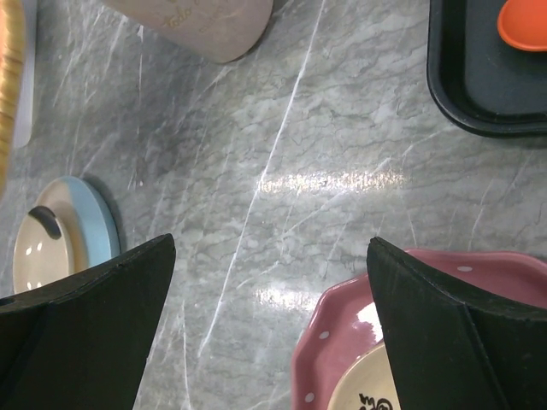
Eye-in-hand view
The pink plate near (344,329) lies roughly 94 millimeters from the fingertips.
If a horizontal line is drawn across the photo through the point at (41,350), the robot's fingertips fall above it.
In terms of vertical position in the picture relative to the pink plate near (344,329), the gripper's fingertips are further up.
